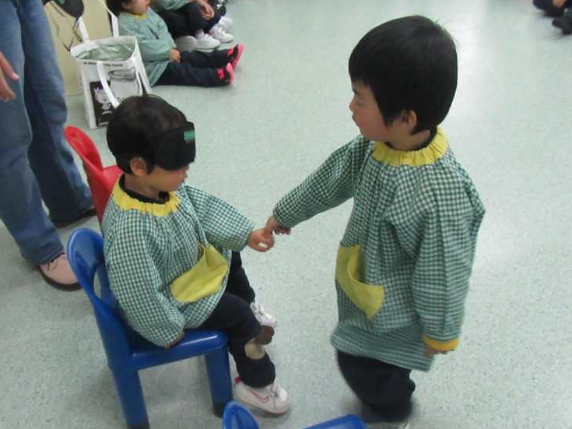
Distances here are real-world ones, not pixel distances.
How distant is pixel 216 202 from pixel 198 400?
48 centimetres

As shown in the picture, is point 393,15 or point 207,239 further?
point 393,15

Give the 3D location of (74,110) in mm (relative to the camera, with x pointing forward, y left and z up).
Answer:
(2579, 1048, 516)

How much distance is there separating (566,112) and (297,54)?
4.76ft

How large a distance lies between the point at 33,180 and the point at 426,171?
3.49 feet

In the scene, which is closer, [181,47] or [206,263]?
[206,263]

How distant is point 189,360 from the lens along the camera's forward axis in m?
1.36

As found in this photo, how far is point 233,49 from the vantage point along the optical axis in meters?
2.85

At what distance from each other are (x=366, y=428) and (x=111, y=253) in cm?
57

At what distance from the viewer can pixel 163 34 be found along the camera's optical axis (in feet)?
9.32

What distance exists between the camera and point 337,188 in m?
1.09

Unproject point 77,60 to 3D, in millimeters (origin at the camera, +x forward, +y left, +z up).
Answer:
(2291, 918, 677)

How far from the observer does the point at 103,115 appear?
2.40 metres

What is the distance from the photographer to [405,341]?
1062 millimetres

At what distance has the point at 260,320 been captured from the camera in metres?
1.41

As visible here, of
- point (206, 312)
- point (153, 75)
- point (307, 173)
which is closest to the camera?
point (206, 312)

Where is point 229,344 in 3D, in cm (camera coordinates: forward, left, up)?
(116, 12, -28)

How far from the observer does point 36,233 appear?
1.49 m

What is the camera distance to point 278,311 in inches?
58.8

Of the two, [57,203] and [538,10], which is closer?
[57,203]

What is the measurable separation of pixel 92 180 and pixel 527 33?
3021 millimetres

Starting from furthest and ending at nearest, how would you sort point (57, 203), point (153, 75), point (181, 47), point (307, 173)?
point (181, 47) > point (153, 75) > point (307, 173) > point (57, 203)

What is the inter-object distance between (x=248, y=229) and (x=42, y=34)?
2.58 ft
